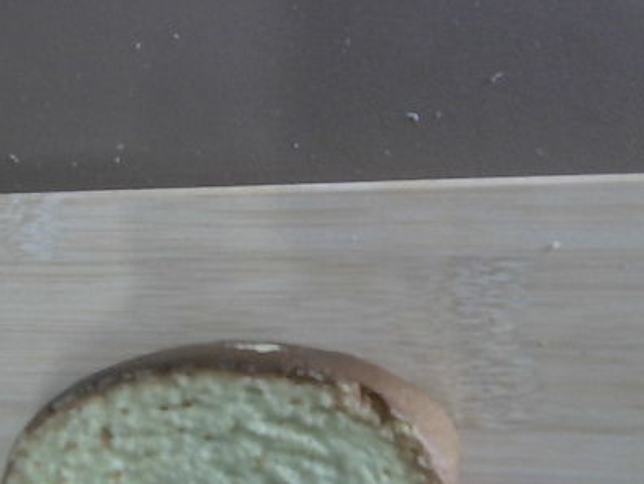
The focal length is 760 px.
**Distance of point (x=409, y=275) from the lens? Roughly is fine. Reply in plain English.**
Close to 17cm.

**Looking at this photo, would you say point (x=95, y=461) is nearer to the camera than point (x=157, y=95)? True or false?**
True

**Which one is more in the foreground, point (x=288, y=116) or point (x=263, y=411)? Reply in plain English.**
Point (x=263, y=411), by the look of it.

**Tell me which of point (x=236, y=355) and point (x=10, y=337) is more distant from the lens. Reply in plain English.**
It's point (x=10, y=337).

